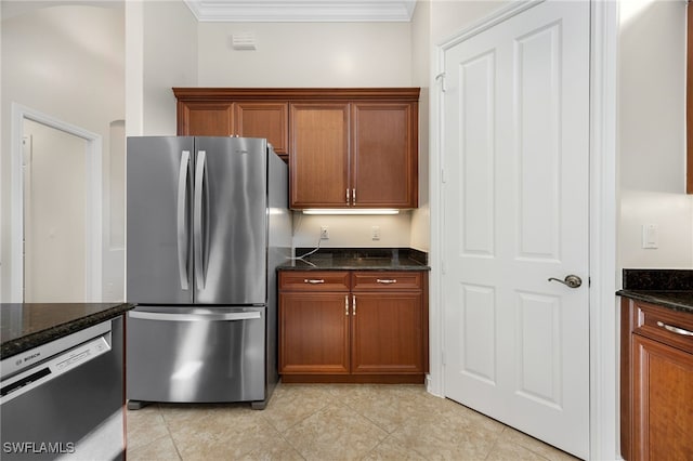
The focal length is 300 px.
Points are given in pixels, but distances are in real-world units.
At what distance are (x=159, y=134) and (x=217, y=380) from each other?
1921mm

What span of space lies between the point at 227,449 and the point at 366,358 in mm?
1059

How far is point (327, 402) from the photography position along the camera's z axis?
83.8 inches

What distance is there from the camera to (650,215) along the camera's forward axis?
1512mm

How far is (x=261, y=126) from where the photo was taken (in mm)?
2635

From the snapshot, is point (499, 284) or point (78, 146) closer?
point (499, 284)

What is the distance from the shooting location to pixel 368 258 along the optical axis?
299cm

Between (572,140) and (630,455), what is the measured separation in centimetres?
161

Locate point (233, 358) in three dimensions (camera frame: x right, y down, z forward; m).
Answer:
(-0.76, 0.86, 1.99)

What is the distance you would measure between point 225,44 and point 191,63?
408mm

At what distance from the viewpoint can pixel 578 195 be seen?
160cm

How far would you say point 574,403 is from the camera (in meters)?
1.63

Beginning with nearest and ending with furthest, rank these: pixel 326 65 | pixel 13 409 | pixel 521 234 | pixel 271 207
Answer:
pixel 13 409 → pixel 521 234 → pixel 271 207 → pixel 326 65

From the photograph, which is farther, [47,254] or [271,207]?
[47,254]

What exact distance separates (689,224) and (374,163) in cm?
195

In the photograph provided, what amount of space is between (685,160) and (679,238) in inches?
15.3

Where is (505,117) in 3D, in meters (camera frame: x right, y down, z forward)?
(0.99, -0.70, 1.85)

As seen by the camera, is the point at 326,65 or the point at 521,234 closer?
the point at 521,234

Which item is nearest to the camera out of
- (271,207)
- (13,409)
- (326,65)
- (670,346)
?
(13,409)

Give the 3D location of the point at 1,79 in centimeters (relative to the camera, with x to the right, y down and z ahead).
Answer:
(-268, -118, 232)

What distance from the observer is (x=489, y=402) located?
1938 mm

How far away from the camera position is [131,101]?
2.18 meters

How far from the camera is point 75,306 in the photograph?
3.65ft
